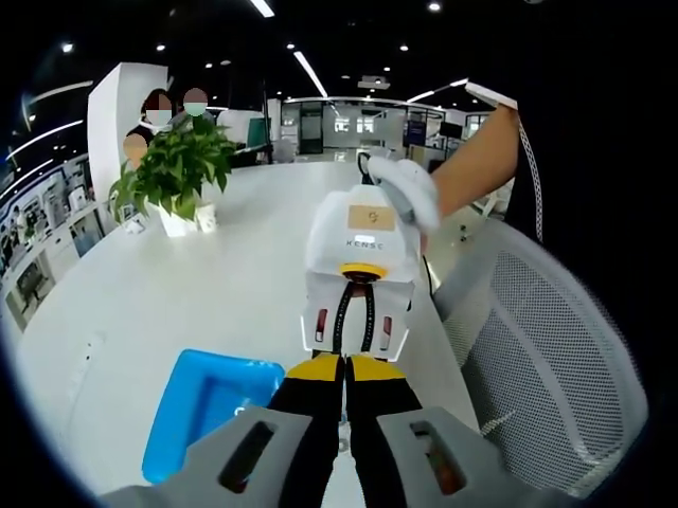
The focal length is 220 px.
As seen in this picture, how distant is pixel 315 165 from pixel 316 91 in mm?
4829

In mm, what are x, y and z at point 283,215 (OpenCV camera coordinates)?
(-176, -116, 635)

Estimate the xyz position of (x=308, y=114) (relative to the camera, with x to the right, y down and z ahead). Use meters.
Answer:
(-0.905, -3.695, 5.026)

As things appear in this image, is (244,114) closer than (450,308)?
No

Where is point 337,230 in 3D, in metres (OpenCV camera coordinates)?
(-0.003, -0.013, 0.120)

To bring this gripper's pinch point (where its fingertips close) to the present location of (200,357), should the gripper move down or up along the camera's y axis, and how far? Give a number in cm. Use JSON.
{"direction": "down", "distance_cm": 5.0}

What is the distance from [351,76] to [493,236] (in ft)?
18.25

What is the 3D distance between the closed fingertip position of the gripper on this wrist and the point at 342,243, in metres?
0.06

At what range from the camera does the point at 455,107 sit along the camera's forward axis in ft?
15.19

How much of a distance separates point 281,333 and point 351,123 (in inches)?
237.97

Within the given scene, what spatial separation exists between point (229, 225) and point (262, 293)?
1.094ft

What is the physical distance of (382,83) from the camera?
4174mm

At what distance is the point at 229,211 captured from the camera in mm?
685

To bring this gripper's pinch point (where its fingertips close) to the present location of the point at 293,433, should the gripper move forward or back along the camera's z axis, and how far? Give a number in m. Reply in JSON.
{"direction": "back", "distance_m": 0.071}

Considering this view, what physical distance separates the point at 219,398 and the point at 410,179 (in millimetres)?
277

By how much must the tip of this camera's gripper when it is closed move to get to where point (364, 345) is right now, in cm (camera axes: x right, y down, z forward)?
(1.3, 1.2, 4.7)

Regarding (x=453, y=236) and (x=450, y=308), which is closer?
(x=450, y=308)

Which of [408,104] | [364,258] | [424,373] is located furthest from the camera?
[408,104]

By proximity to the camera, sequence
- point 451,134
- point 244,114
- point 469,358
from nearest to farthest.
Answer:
point 469,358
point 244,114
point 451,134

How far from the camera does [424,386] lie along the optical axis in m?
0.21

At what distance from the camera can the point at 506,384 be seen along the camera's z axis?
0.597 feet

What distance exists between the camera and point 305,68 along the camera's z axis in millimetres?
3290

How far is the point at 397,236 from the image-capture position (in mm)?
116

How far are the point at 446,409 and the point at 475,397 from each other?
0.238ft

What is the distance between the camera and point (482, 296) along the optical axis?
27.8 centimetres

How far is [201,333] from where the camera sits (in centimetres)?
26.1

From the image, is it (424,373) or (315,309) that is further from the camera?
(424,373)
